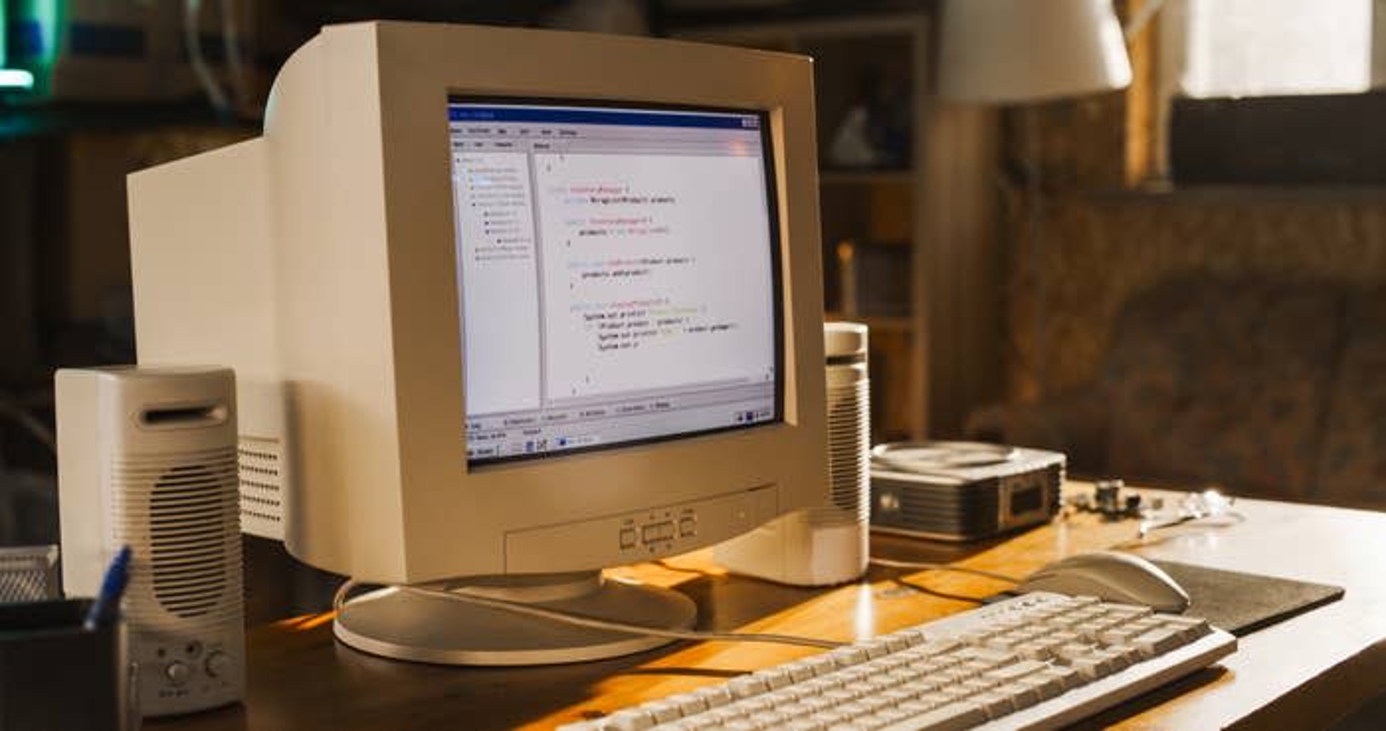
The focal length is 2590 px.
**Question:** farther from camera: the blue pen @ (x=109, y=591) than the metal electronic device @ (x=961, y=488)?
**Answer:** No.

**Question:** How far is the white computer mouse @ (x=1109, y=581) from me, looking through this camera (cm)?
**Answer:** 178.2 cm.

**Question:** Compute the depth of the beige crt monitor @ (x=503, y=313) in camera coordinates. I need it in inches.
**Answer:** 65.8 in.

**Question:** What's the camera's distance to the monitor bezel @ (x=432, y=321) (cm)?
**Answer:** 162.2 cm.

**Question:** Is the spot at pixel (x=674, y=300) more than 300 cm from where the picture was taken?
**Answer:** No.

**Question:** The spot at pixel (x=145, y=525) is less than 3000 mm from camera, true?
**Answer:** Yes.

